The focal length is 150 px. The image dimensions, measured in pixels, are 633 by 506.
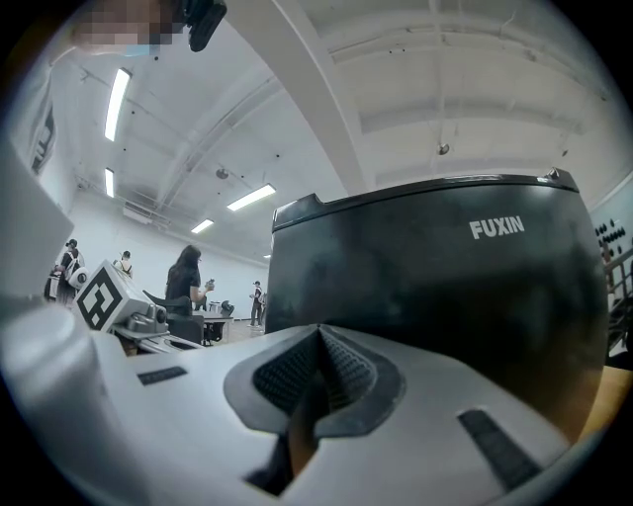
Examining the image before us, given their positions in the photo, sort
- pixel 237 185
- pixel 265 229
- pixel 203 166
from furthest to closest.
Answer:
1. pixel 265 229
2. pixel 237 185
3. pixel 203 166

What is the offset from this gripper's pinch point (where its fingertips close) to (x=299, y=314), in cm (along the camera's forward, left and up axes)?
(1.7, 1.1, -0.1)

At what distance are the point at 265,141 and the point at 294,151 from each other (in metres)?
0.580

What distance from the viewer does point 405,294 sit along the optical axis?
3.70 inches

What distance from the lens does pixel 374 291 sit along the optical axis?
0.340 ft

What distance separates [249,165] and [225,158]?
1.811 ft

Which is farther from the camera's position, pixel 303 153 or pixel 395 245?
pixel 303 153

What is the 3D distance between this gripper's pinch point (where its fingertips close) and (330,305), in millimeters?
23

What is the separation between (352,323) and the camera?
0.105 meters

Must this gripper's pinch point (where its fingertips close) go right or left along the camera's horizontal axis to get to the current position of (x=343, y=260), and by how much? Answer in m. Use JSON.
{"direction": "right", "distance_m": 0.026}

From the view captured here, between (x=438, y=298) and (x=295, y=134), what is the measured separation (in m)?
3.057

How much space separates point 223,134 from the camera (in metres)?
1.835

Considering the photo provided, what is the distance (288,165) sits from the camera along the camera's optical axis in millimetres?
2923

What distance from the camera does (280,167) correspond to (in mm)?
2964

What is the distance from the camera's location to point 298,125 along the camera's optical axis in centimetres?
203.2

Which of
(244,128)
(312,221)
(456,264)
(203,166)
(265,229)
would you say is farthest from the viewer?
(265,229)

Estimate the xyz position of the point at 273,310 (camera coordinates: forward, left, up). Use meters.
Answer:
(0.135, 0.044, -0.055)

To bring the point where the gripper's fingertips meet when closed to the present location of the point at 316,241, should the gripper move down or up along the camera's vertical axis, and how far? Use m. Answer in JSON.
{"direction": "up", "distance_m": 0.063}

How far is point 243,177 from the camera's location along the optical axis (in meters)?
3.154

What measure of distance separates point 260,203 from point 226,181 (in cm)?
112.8

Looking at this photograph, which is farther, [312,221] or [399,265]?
[312,221]

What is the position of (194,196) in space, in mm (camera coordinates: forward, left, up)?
(3451, 3650, 1663)

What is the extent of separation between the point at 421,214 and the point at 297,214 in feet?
0.374

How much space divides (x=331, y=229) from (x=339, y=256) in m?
0.025

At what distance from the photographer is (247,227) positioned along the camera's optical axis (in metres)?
5.421

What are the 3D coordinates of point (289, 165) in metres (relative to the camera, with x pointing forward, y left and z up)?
(2.923, 0.654, 1.893)

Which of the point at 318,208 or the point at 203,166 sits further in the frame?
the point at 203,166
